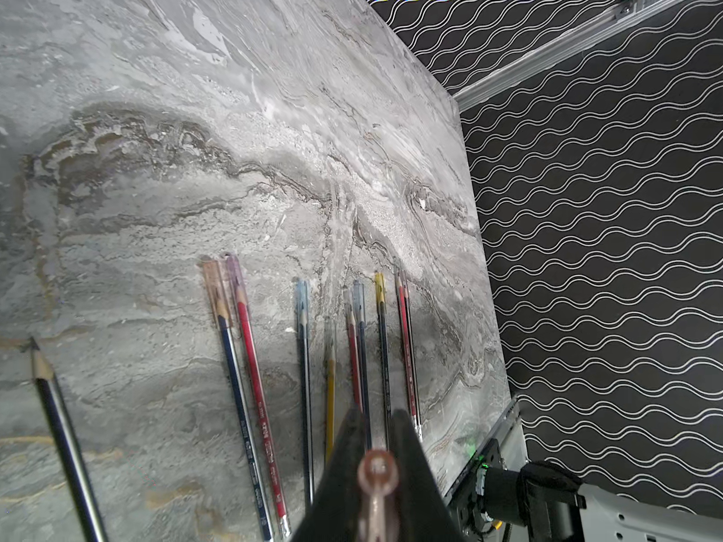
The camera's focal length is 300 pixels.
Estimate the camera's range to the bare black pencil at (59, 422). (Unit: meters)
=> 0.159
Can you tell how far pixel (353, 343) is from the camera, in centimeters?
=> 31.9
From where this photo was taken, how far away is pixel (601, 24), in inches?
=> 23.1
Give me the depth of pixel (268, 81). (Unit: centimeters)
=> 28.9
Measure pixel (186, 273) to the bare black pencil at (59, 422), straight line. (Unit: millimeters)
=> 89
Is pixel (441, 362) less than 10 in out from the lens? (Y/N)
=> N
